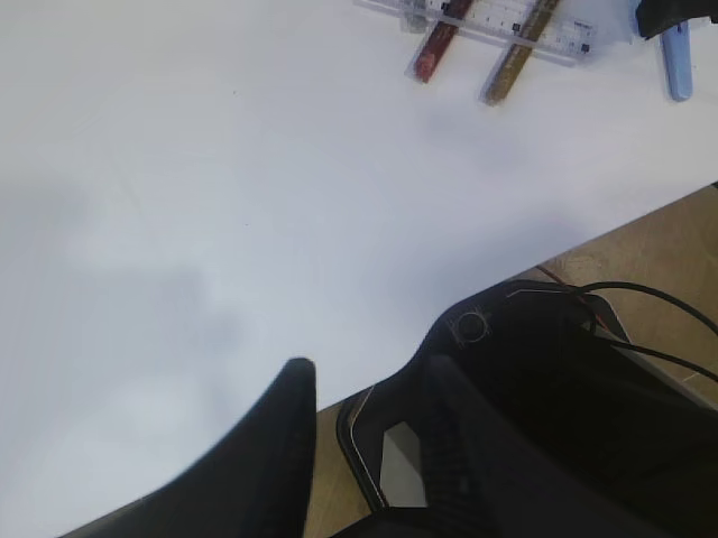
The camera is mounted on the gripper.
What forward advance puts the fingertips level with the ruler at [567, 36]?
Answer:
31.2 centimetres
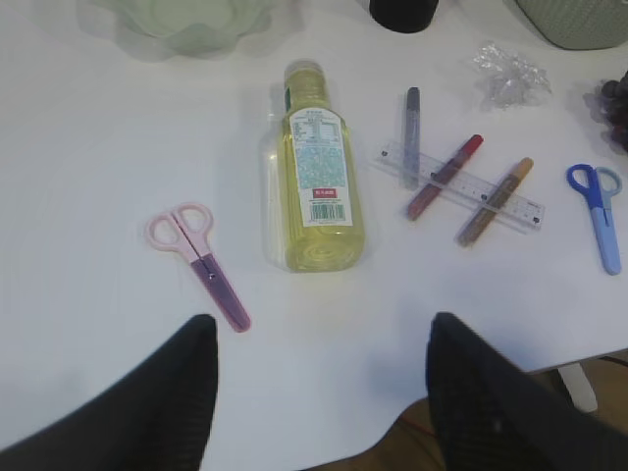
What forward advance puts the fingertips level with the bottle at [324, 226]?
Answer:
22.7 centimetres
